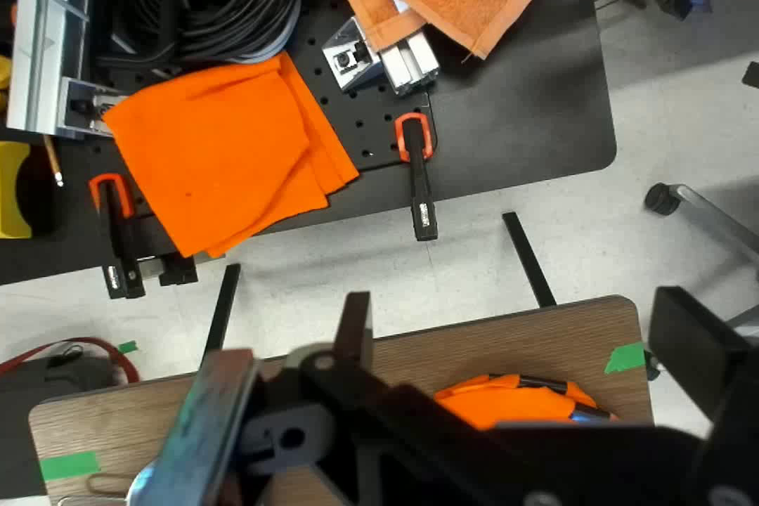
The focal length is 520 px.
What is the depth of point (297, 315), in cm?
128.8
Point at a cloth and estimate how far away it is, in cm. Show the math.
Pixel: (235, 157)
Edge pixels: (142, 193), (318, 106)
Apparent size = √((318 − 142)² + (193 − 106)²) = 196 px
True size ≈ 17.0 cm
Distance = focal length × true size / apparent size = 520 × 17.0 / 196 = 45.1 cm
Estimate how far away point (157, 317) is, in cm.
129.2
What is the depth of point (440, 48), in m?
0.453
